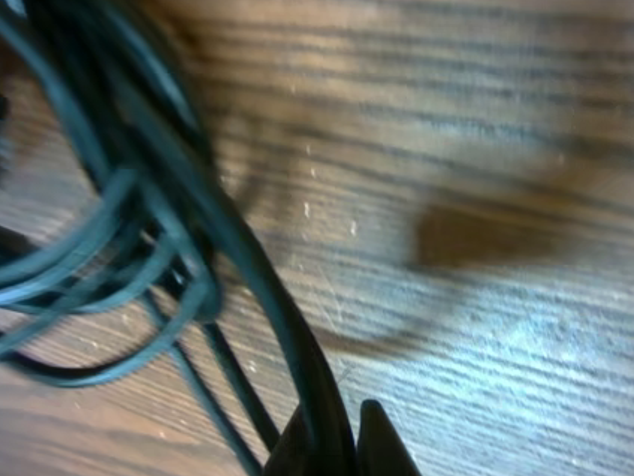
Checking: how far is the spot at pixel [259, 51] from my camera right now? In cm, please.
11.2
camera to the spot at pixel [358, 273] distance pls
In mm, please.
122
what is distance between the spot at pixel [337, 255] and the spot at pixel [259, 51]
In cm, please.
5.1
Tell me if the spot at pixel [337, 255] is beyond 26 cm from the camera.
nope
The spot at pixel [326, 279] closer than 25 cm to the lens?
yep
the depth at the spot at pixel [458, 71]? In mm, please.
95
